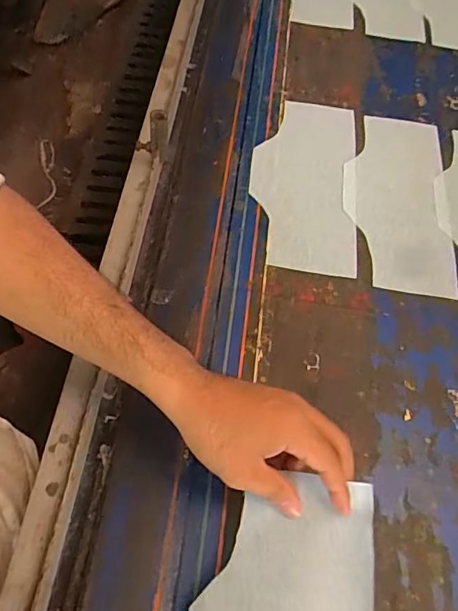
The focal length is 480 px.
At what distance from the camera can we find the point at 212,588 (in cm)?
37.4

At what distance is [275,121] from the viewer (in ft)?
2.180

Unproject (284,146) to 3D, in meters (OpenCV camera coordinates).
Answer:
(0.076, -0.217, 0.651)

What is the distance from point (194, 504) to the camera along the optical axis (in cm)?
43.7

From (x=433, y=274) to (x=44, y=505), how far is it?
47.5 centimetres

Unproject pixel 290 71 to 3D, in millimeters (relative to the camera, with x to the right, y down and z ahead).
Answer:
(93, -354, 714)

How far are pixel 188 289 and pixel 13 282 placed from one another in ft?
0.681

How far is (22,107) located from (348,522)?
2.069m

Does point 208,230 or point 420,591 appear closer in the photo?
point 420,591

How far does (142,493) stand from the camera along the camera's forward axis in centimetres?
46.2

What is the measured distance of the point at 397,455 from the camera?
46.9 cm

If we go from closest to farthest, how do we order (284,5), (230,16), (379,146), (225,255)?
(225,255), (379,146), (284,5), (230,16)

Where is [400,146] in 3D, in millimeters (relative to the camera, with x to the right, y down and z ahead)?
(237, -219, 658)

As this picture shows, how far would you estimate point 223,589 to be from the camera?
373 millimetres

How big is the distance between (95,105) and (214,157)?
1594 mm

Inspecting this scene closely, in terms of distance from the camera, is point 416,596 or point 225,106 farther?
point 225,106

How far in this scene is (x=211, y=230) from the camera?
588mm

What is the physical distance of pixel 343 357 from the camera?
0.507m

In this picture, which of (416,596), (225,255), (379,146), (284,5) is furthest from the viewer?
(284,5)

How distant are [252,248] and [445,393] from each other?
259mm

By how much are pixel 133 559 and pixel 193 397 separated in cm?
18.1

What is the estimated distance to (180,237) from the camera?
58.8 cm

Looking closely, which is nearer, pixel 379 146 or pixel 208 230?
pixel 208 230
